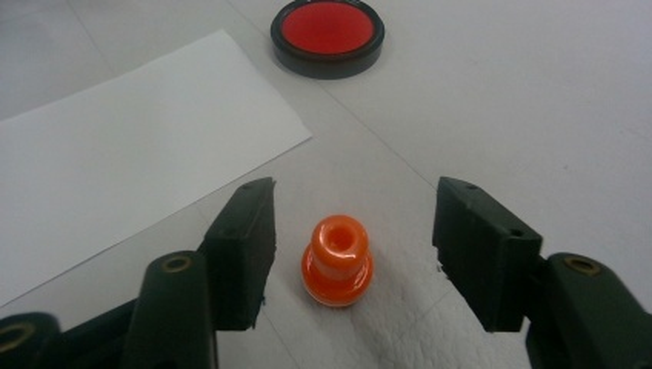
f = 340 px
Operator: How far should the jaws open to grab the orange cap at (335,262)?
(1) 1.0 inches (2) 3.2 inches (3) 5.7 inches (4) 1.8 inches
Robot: (1)
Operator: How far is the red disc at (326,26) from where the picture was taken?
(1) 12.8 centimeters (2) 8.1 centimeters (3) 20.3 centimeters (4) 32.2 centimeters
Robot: (3)
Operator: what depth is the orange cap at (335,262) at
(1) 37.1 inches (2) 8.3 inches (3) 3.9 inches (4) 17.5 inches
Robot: (3)
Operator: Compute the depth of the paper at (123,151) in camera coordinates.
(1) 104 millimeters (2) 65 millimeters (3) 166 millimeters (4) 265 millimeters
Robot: (3)
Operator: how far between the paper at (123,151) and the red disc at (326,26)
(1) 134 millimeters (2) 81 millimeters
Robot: (1)
